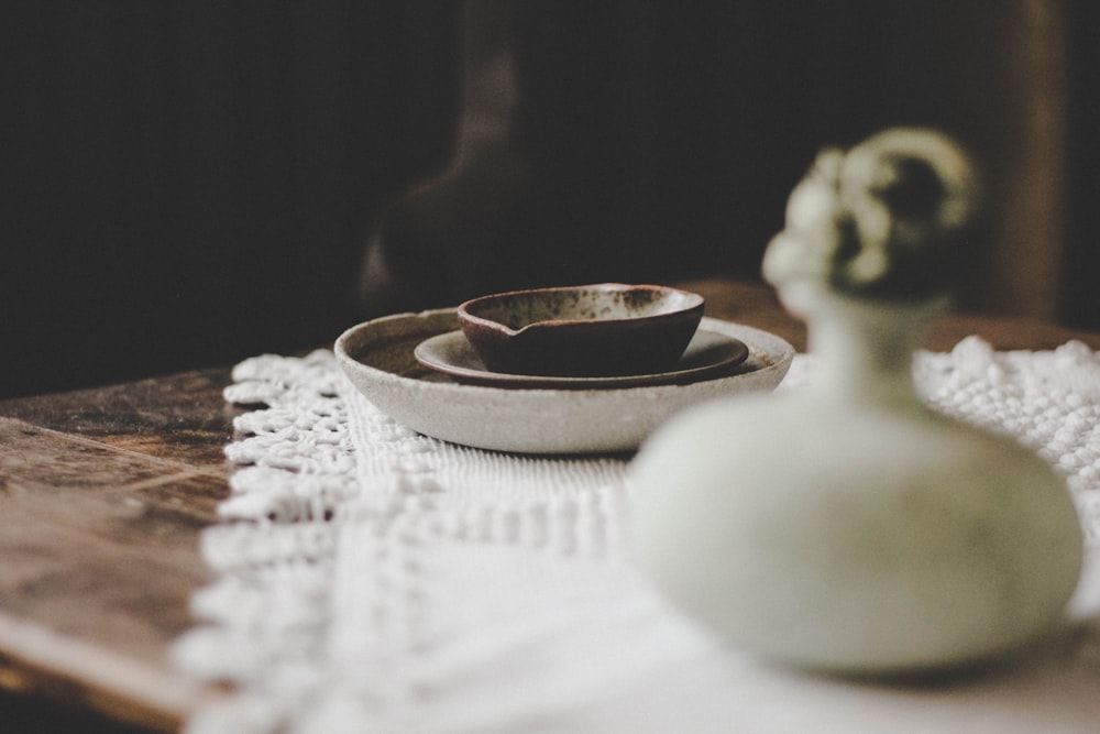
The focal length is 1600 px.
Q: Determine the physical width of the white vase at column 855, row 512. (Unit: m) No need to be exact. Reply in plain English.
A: My estimate is 0.14 m.
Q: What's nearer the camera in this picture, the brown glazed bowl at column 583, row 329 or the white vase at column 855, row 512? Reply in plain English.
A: The closer one is the white vase.
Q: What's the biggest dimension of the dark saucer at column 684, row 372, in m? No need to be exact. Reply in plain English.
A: close to 0.16 m
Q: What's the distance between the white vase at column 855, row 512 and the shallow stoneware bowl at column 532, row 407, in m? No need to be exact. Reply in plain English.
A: Looks like 0.22 m.
